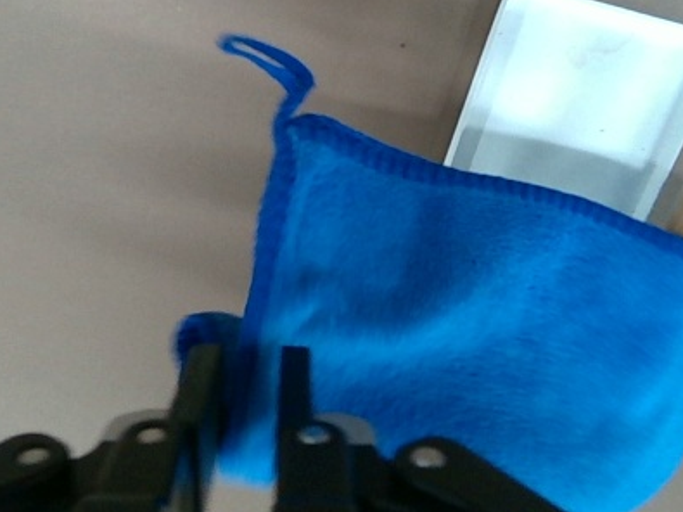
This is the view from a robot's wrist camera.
How deep is the towel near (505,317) relative to the fingertips, in the gripper's pointing direction?
2.4 cm
Relative to the gripper's current aim, how far over and up or down is the towel?
A: left 7.0 cm, then up 1.6 cm B: right 7.0 cm, then up 1.6 cm
B
